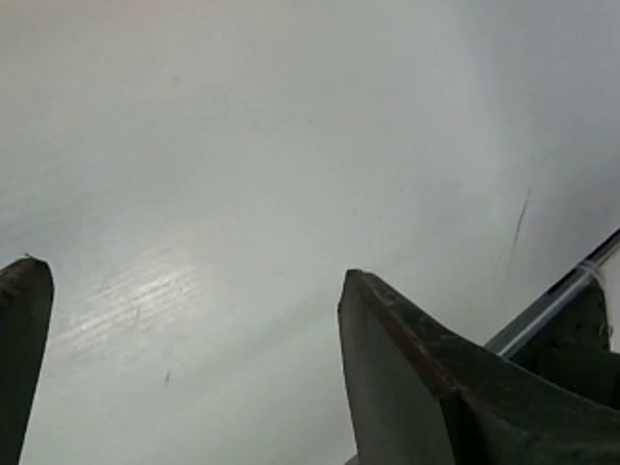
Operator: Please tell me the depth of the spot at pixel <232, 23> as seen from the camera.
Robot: about 13.8 inches
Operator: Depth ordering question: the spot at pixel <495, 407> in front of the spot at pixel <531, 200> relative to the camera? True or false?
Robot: true
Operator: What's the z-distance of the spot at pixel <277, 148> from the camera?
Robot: about 14.9 inches
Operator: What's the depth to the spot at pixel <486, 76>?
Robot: about 20.2 inches
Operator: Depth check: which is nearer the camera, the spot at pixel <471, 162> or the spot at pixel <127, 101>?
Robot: the spot at pixel <127, 101>
